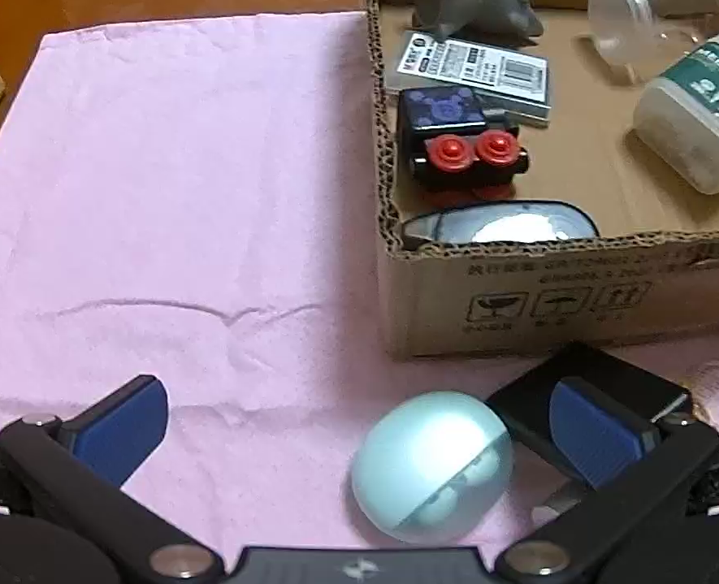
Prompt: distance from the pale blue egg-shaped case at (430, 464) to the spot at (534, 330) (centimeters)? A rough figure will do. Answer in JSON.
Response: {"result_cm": 7}

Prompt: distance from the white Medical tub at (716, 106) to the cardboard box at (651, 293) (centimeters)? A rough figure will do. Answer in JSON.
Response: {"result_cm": 11}

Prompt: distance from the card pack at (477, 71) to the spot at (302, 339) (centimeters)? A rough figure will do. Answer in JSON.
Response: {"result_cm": 17}

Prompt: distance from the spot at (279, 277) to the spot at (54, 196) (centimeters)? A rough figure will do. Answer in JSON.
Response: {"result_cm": 14}

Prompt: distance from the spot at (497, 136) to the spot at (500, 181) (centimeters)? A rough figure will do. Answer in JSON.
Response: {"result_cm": 2}

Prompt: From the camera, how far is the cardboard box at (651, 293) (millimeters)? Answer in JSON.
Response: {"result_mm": 210}

